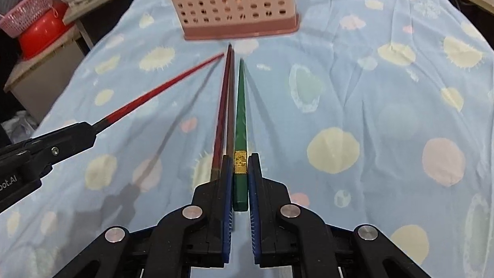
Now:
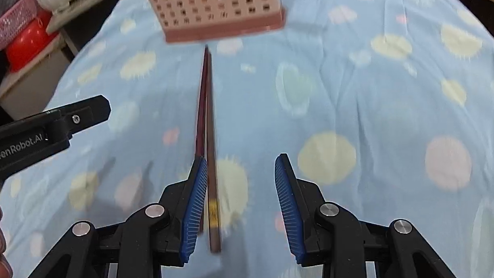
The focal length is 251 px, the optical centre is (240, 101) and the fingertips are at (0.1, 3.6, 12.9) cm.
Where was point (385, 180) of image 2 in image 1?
[386, 172]
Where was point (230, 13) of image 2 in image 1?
[248, 15]
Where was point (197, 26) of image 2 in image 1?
[216, 25]
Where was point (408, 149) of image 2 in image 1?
[408, 146]
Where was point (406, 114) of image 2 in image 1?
[407, 116]
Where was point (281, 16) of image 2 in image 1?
[295, 20]
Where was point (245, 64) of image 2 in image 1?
[261, 63]
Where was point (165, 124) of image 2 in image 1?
[183, 114]
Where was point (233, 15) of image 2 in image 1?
[251, 17]
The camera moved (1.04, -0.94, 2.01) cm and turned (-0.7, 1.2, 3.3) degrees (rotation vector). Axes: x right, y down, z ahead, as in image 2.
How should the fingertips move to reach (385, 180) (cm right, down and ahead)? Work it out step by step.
Match in image 1: (386, 172)
Lens distortion: too large to triangulate
Depth ≈ 15.7 cm
Right of the camera ≈ 10.7 cm
Down from the camera ≈ 5.8 cm
From the fingertips = (right, down, depth) − fingertips = (10.7, 5.8, 15.7) − (0.1, 3.6, 12.9) = (10.6, 2.2, 2.8) cm
Between the fingers? no
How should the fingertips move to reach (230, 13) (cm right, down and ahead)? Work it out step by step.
Match in image 1: (248, 15)
Lens distortion: small
Corrected for the turn = (248, 15) rotated by (0.7, -1.2, -3.3) degrees = (238, 11)
Parallax in x = 238 − 230 = 8 px, too small to triangulate
Depth ≈ 31.9 cm
Right of the camera ≈ -1.3 cm
Down from the camera ≈ -11.8 cm
From the fingertips = (right, down, depth) − fingertips = (-1.3, -11.8, 31.9) − (0.1, 3.6, 12.9) = (-1.4, -15.4, 19.0) cm
Between the fingers? no
